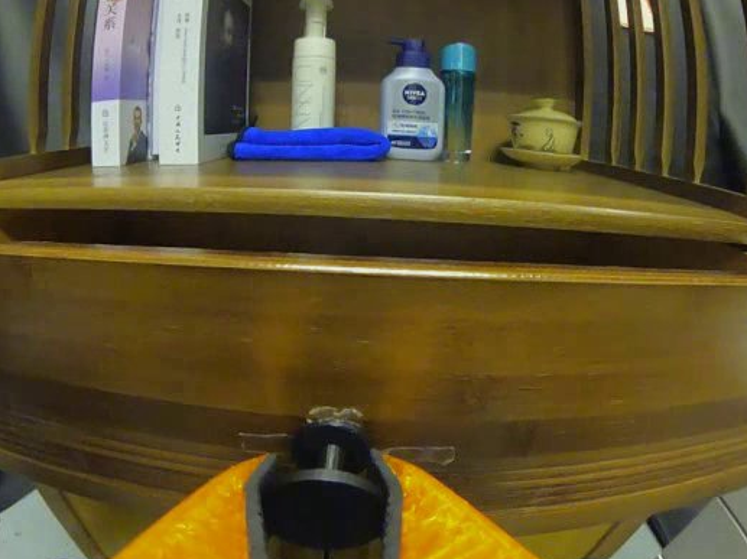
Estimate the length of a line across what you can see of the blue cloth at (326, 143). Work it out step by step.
Physical size ≈ 13.2 cm
Endpoints: (236, 142), (389, 144)
Apparent size = √((389 − 236)² + (144 − 142)²) = 153 px
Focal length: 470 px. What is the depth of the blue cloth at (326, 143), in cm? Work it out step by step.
Depth = focal length × physical size ÷ apparent size = 470 × 13.2 ÷ 153 = 40.5 cm
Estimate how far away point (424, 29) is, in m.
0.482
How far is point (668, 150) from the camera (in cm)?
31.5
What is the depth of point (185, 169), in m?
0.321
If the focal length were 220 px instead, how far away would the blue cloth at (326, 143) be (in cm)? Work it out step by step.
Depth = focal length × physical size ÷ apparent size = 220 × 13.2 ÷ 153 = 19.0 cm
